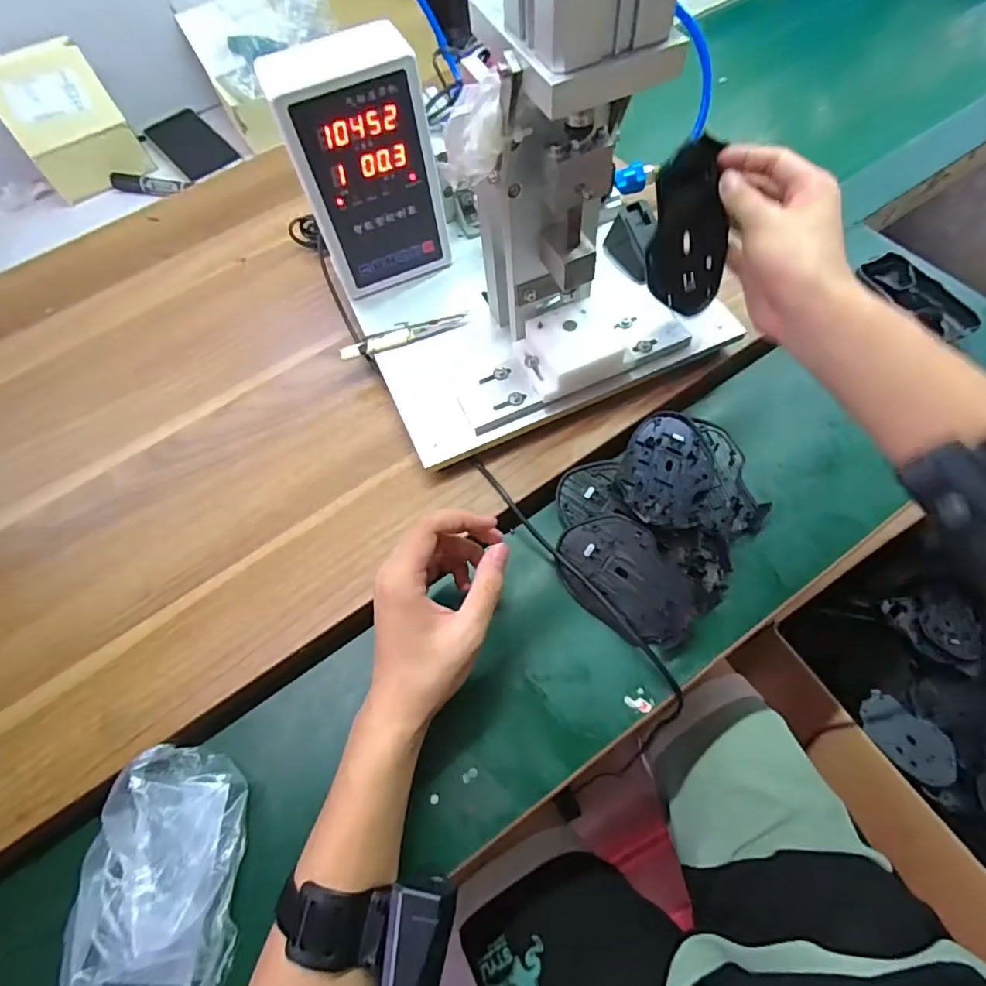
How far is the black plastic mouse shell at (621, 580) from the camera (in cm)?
41.6
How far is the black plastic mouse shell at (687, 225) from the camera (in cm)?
38.9
